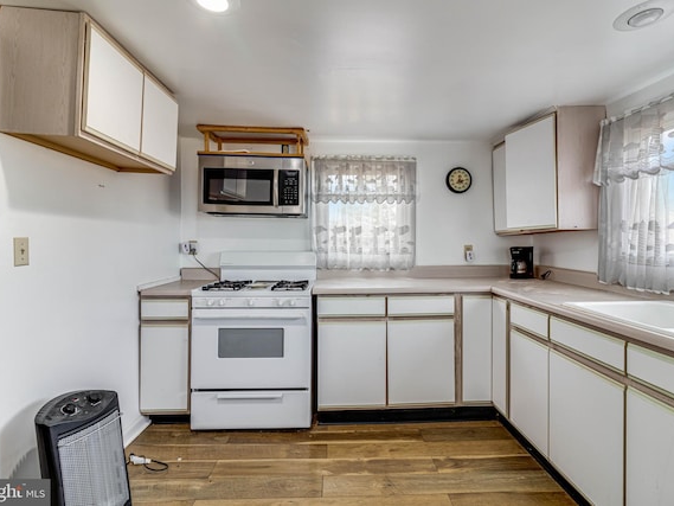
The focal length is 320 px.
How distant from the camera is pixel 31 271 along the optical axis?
1375mm

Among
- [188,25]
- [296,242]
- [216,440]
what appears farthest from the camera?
[296,242]

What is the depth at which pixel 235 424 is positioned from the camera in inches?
81.2

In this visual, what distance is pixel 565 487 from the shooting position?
5.02 ft

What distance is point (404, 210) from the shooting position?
2679 millimetres

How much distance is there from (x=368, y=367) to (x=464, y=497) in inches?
33.4

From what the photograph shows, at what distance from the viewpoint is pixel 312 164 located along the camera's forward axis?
264cm

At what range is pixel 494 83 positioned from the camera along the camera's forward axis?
5.73 ft

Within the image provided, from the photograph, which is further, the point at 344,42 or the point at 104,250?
the point at 104,250

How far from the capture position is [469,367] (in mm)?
2163

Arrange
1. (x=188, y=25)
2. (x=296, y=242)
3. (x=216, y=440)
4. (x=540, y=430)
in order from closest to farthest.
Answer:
(x=188, y=25) → (x=540, y=430) → (x=216, y=440) → (x=296, y=242)

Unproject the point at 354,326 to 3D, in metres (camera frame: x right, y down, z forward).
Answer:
(0.12, 0.50, 2.15)

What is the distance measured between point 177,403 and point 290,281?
1.10 metres

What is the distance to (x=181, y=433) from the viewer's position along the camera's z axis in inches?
82.0

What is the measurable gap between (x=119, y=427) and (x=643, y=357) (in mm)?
2129

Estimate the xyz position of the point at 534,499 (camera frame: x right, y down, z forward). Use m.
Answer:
(0.95, 1.18, 1.49)

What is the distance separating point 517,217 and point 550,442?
1449 millimetres

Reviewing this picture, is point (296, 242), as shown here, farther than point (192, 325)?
Yes

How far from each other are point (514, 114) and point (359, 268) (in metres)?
1.59

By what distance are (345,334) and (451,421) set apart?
3.14 feet

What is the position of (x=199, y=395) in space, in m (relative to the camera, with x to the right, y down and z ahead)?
(-0.87, 0.91, 2.06)

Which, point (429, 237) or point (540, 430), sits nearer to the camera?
point (540, 430)

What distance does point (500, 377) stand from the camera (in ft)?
6.78
